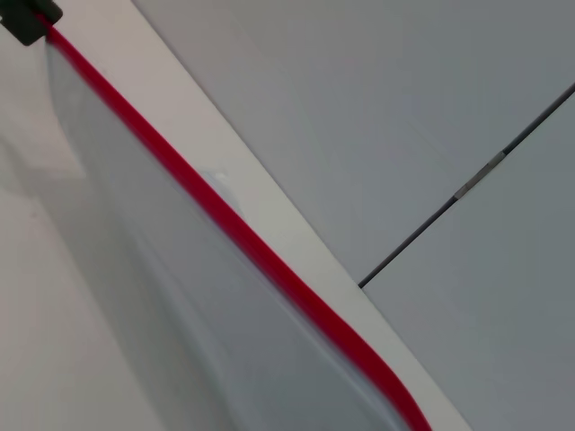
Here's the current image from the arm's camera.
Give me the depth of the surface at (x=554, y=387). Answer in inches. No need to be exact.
The camera is 14 in from the surface at (x=554, y=387).
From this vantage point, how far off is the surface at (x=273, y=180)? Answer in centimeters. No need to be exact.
It's 49 cm away.
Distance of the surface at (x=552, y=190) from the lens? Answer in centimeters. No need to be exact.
34 cm.
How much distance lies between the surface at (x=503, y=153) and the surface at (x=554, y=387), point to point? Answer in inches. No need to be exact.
Close to 6 in.
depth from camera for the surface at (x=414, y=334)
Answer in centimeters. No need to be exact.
It's about 43 cm away.
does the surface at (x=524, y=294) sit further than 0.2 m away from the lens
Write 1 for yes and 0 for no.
1
